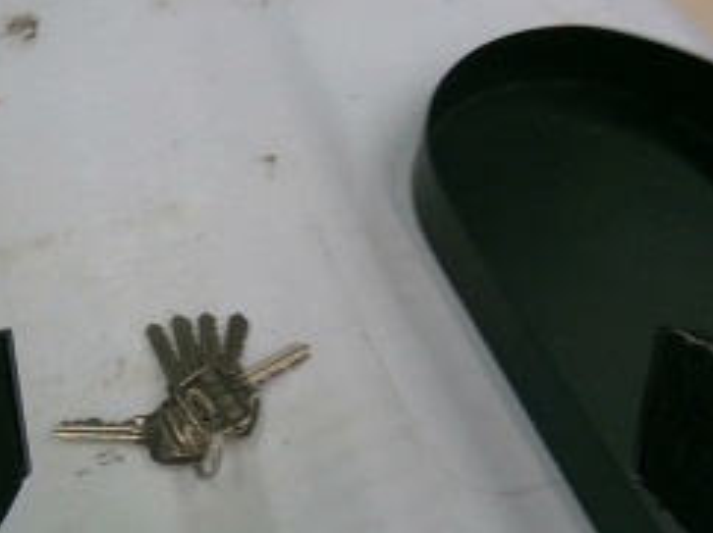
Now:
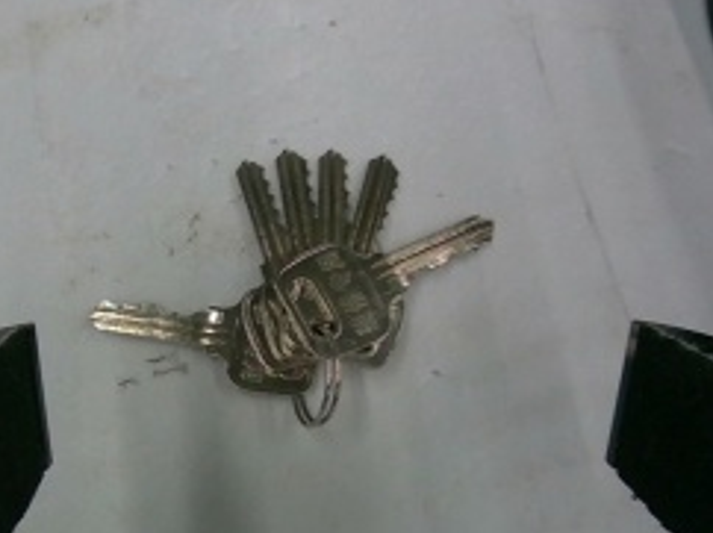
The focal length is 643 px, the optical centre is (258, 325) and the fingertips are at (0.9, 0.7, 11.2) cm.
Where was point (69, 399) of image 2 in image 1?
[41, 488]
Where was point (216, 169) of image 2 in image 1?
[132, 330]
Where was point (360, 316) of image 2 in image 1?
[231, 408]
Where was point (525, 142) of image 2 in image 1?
[323, 297]
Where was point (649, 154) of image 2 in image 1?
[395, 298]
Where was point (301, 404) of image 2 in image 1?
[200, 469]
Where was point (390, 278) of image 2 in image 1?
[248, 384]
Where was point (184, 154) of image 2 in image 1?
[110, 323]
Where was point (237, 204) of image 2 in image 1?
[148, 351]
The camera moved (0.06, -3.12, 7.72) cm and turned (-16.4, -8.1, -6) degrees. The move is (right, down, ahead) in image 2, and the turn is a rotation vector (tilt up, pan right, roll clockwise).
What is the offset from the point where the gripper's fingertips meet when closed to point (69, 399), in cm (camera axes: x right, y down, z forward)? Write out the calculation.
In image 1: (41, 488)
Lens distortion: small
Without the rotation = (41, 488) rotated by (16.4, 8.1, 6) degrees = (137, 281)
Parallax in y = 281 - 399 = -118 px
Pixels from centre = 281 - 325 = -44 px
Depth = (focal length · move down - pixels from centre · move ahead) / parallax = (643 · (-3.12) - (-44) · 7.72) / (-118) = (-2006.16 - (-339.68)) / (-118) = -1666.48 / (-118) = 14.1 cm
Right of the camera = (x - centre x) · depth / focal length = (69 - 258) · 14.1 / 643 = -4.1 cm
Down from the camera = (y - centre y) · depth / focal length = (399 - 325) · 14.1 / 643 = 1.6 cm
From the fingertips = (right, down, depth) - fingertips = (-4.1, 1.6, 14.1) - (0.9, 0.7, 11.2) = (-5.0, 0.9, 2.9) cm
Would the fingertips close on that exact spot? no
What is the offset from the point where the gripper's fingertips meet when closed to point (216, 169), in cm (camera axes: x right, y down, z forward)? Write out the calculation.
In image 1: (132, 330)
Lens distortion: small
Without the rotation = (132, 330) rotated by (16.4, 8.1, 6) degrees = (232, 134)
Parallax in y = 134 - 169 = -35 px
Pixels from centre = 134 - 325 = -191 px
Depth = (focal length · move down - pixels from centre · move ahead) / parallax = (643 · (-3.12) - (-191) · 7.72) / (-35) = (-2006.16 - (-1474.52)) / (-35) = -531.64 / (-35) = 15.2 cm
Right of the camera = (x - centre x) · depth / focal length = (216 - 258) · 15.2 / 643 = -1.0 cm
Down from the camera = (y - centre y) · depth / focal length = (169 - 325) · 15.2 / 643 = -3.7 cm
From the fingertips = (right, down, depth) - fingertips = (-1.0, -3.7, 15.2) - (0.9, 0.7, 11.2) = (-1.9, -4.4, 4.0) cm
Would the fingertips close on that exact spot? no
